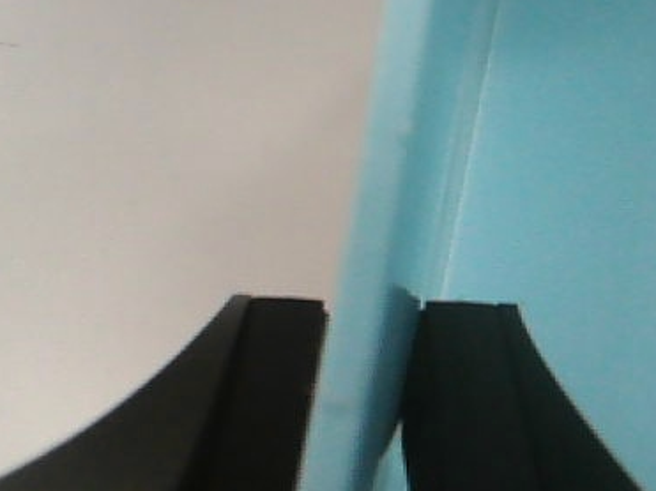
Prompt: Please identify which of the spot at (137, 283) and the spot at (207, 468) is nearest the camera. Answer in a sentence.
Response: The spot at (207, 468) is closer to the camera.

Prompt: what is distance of the spot at (264, 188) to the camera
Roughly is fine. Tell me briefly.
Response: Around 25 centimeters.

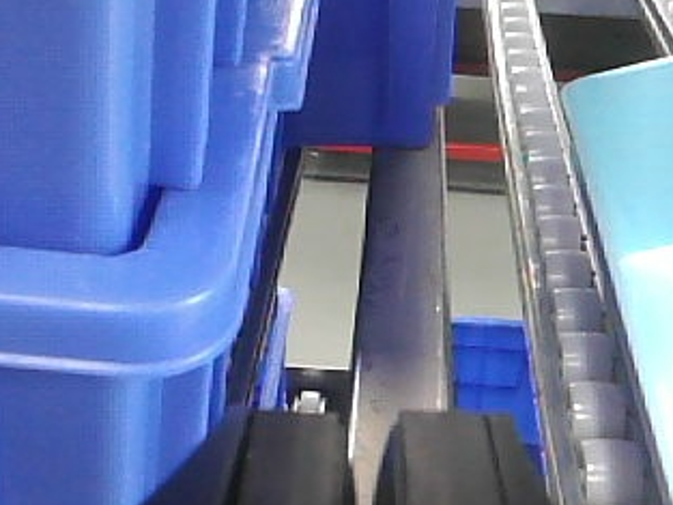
Prompt: Please identify which of the spot at (185, 231) and the spot at (418, 35) is nearest the camera. Answer in a sentence.
Response: The spot at (185, 231) is closer to the camera.

Prompt: what is distance of the spot at (63, 417) to the camera
Roughly is fine. Tell me briefly.
Response: Around 21 centimeters.

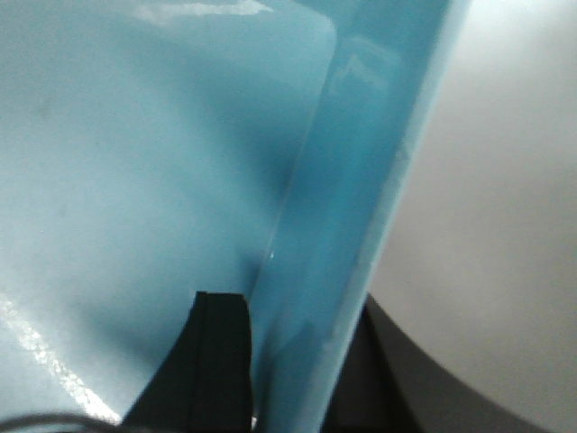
Prompt: Please identify which of the spot at (202, 241) and the spot at (272, 389) is nearest the camera. Answer in a sentence.
Response: The spot at (272, 389) is closer to the camera.

Prompt: what is distance of the spot at (256, 264) to the camera
Roughly is fine. Tell me briefly.
Response: Around 16 centimeters.

